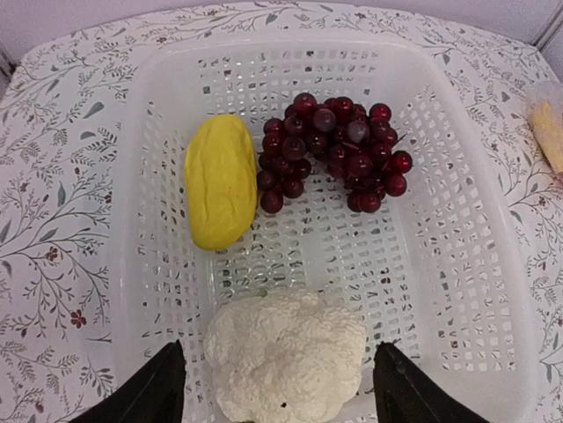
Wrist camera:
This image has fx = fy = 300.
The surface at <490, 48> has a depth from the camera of 16.6 in.
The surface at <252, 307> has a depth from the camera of 7.4 in.
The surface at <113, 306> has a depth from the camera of 5.6 in.
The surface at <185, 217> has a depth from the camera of 9.4 in.
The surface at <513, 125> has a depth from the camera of 13.7 in.
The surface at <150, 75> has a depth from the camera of 8.0 in.
